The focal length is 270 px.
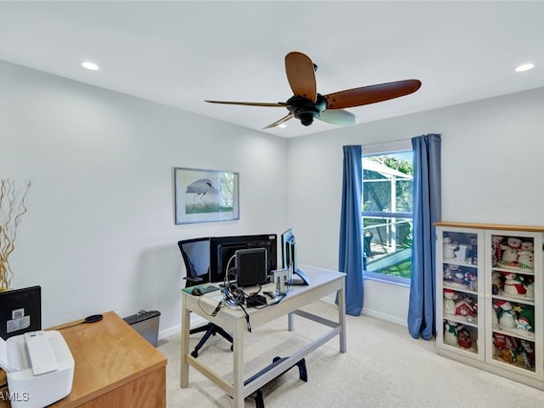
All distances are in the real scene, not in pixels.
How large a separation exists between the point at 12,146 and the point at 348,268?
12.0ft

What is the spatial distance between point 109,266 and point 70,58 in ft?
5.79

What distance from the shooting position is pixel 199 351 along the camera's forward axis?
2.66 m

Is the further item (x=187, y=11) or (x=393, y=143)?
(x=393, y=143)

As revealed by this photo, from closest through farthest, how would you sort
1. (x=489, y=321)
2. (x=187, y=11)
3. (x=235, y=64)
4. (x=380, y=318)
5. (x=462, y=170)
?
1. (x=187, y=11)
2. (x=235, y=64)
3. (x=489, y=321)
4. (x=462, y=170)
5. (x=380, y=318)

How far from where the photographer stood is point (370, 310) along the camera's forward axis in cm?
356

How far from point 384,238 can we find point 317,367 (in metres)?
1.89

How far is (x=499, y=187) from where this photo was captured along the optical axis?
2665 mm

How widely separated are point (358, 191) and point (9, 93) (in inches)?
141

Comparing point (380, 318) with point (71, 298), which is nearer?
point (71, 298)

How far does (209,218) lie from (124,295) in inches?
47.4

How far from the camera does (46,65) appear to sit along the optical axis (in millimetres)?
2062

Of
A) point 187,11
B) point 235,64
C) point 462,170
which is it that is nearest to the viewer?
point 187,11

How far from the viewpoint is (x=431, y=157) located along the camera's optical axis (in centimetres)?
300

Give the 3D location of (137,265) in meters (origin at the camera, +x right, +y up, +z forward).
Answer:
(-1.38, -0.63, 2.73)

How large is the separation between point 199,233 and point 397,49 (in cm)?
264

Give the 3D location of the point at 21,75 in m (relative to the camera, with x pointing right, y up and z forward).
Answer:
(-1.96, 1.00, 2.07)

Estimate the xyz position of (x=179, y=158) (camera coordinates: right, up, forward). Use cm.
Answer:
(-106, 52, 306)

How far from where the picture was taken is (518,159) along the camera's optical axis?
257 centimetres

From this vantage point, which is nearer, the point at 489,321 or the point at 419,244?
the point at 489,321

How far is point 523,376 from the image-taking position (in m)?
2.25

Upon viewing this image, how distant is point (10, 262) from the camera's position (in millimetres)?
2022

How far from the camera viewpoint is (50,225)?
220 cm
